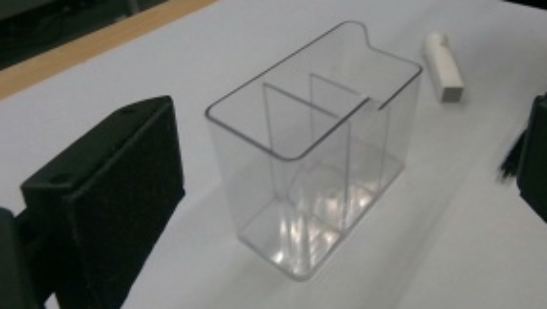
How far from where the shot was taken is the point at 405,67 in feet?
0.84

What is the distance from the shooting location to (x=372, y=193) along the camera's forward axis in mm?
269

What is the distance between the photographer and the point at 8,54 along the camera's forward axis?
1.97 meters

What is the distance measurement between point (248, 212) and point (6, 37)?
7.581ft

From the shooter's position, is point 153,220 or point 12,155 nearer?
point 153,220

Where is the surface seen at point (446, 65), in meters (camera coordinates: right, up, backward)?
(0.160, 0.082, -0.362)

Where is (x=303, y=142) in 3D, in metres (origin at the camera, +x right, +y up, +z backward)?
(0.019, 0.007, -0.243)

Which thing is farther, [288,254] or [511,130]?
[511,130]

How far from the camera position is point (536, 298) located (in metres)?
0.22

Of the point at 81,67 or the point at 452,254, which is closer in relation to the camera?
the point at 452,254

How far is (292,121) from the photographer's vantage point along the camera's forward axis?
23.9 cm

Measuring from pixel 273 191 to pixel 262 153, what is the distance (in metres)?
0.02

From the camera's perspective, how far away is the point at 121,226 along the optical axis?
3.09 inches

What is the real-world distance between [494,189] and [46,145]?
1.174 feet

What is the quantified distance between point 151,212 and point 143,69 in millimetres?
385

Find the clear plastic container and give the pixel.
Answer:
[319, 164]

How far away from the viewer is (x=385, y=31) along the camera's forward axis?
458 mm

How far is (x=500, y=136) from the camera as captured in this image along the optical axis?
318 mm
